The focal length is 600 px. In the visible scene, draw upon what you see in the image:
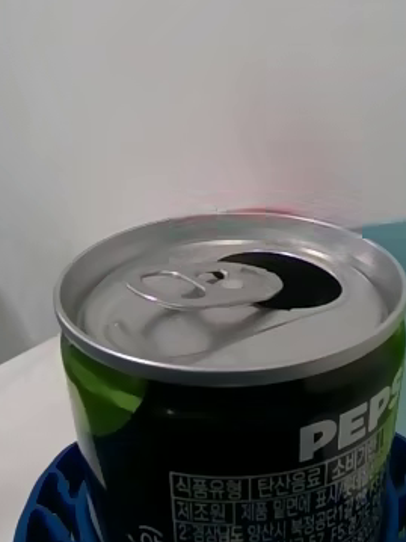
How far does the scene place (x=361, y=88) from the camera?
17.09 inches

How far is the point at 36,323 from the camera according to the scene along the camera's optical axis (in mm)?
1316

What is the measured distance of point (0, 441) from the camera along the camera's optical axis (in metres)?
0.733

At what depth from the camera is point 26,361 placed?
941 mm

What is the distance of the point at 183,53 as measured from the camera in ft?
1.897

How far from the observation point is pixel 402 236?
0.424 m

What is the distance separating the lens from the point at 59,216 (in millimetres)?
985

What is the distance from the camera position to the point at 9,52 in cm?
88.2

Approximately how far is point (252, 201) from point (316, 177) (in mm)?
94

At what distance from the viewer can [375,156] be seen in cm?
44.9

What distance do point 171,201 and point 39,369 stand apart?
36.3 cm

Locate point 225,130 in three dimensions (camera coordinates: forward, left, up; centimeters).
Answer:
(57.5, -2.2, 13.8)

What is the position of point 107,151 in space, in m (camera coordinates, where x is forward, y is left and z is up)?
(0.778, 0.123, 0.156)

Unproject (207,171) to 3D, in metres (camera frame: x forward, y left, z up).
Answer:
(0.624, -0.005, 0.105)
